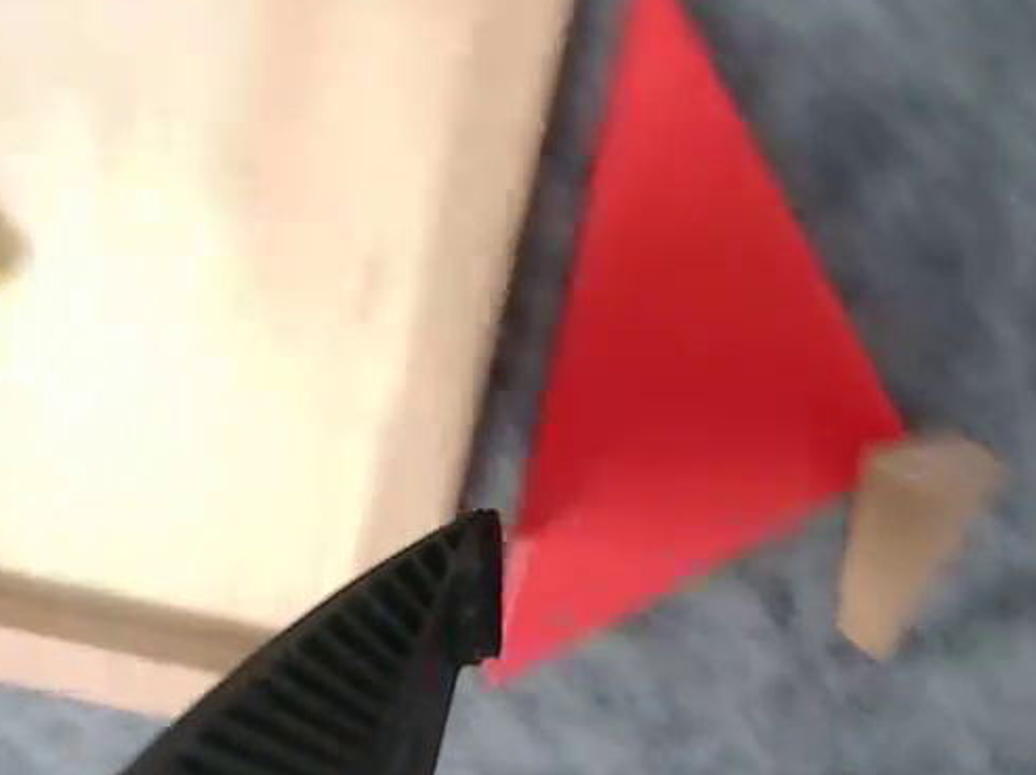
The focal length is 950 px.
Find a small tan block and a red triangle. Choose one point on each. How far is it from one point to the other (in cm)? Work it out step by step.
Small tan block: at (908, 519), depth ~ 13.2 cm
Red triangle: at (688, 393), depth ~ 12.8 cm
Gap in the image plane ~ 3.5 cm
Depth gap = 13.2 - 12.8 = 0.4 cm
Distance = sqrt(gap in the image plane**2 + depth gap**2) = sqrt(3.5**2 + 0.4**2) = 3.5 cm
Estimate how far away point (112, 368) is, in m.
0.131
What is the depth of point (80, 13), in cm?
11.6
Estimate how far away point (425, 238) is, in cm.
12.2
